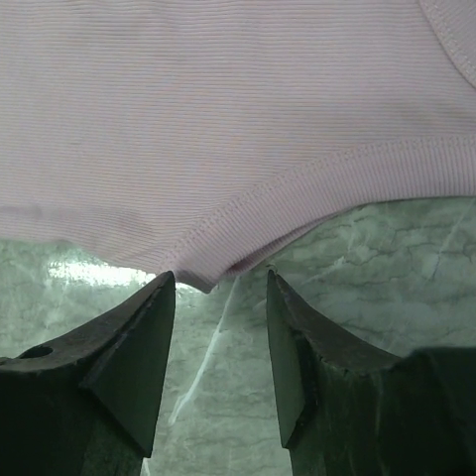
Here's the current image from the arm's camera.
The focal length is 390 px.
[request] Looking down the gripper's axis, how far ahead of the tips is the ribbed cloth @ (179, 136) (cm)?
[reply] 6.4 cm.
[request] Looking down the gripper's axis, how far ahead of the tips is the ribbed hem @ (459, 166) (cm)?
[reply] 4.2 cm.
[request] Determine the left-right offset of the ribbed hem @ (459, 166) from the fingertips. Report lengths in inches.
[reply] 3.8 in right.
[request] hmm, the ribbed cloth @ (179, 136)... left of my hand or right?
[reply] Left.
